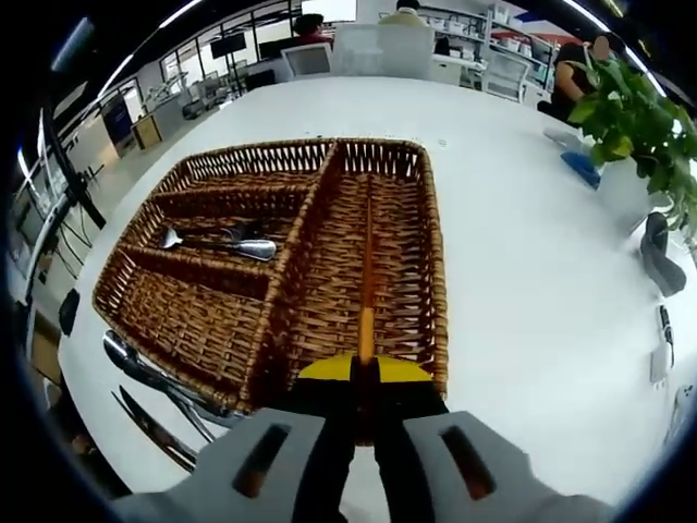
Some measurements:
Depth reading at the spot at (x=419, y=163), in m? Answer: That's 0.218 m.
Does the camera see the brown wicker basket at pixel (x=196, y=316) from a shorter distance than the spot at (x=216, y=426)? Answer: Nope.
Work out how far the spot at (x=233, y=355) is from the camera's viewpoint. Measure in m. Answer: 0.144 m, roughly.
